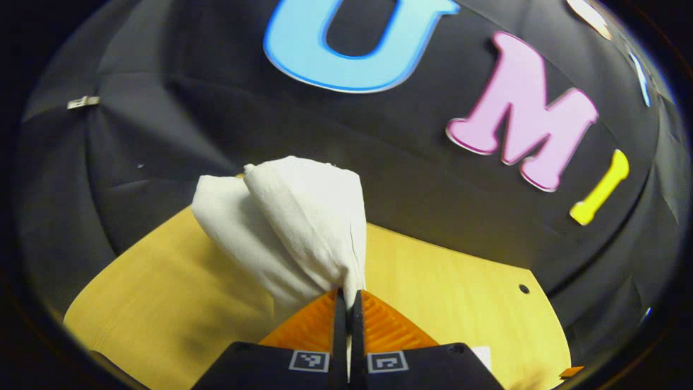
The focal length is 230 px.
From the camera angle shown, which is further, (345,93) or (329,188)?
(345,93)

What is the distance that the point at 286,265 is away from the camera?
0.143 meters

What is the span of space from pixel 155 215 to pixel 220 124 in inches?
14.35

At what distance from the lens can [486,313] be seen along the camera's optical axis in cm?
38.8

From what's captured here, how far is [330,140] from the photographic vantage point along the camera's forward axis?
44.8cm

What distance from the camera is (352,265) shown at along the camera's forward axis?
135 mm

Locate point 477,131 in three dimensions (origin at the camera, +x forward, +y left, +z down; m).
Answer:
(0.365, -0.250, -0.136)

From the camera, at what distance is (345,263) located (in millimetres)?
133

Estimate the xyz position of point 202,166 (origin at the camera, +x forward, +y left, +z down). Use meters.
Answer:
(0.553, 0.414, -0.089)

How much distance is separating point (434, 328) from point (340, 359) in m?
0.385

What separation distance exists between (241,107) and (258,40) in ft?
0.574

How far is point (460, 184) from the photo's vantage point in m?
0.453

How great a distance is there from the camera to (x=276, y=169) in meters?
0.143

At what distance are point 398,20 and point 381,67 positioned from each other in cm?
11.0

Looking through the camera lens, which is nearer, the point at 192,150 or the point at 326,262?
the point at 326,262

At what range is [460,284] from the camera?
1.528 ft

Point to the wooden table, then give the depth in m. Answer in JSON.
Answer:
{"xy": [180, 300], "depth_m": 0.237}

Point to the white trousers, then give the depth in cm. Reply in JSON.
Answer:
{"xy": [294, 222], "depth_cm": 13.4}

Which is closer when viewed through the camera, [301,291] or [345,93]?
[301,291]
